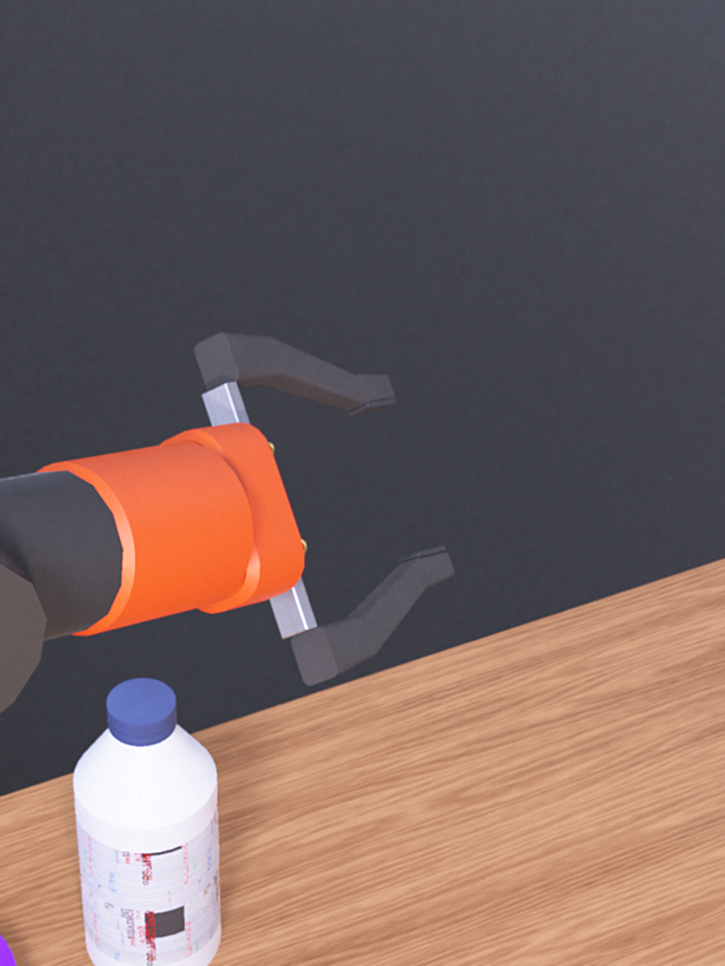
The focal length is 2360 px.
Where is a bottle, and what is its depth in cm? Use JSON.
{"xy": [148, 836], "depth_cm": 103.4}
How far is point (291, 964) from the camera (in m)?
1.108
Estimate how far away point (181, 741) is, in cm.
104.1
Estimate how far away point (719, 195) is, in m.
2.928
